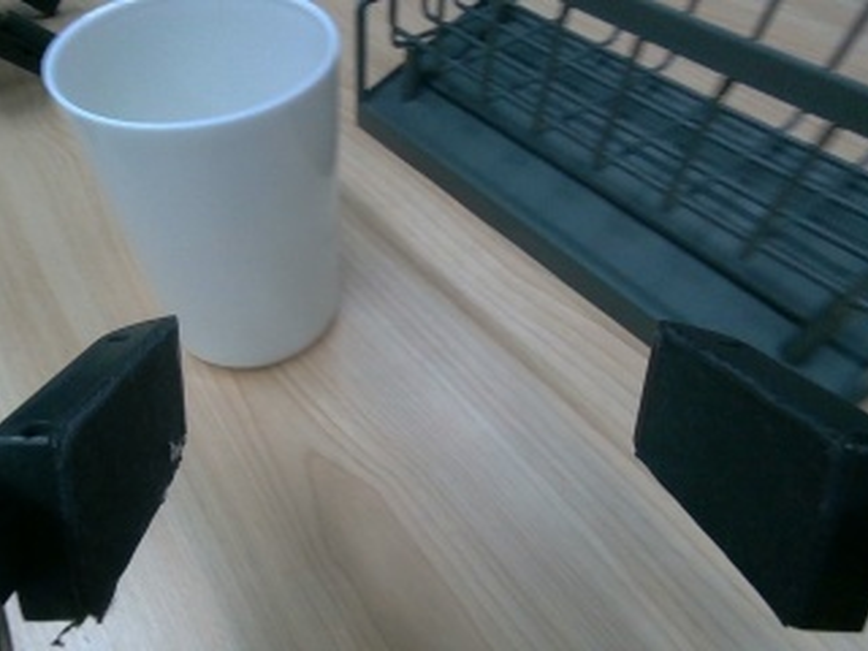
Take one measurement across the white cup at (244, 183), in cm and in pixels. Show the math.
Real size ≈ 6.1 cm
Edges: (101, 183), (334, 183)
Size in pixels = 334 - 101 = 233 px
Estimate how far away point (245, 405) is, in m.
0.20
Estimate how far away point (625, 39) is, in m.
0.34
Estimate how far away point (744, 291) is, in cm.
20.1
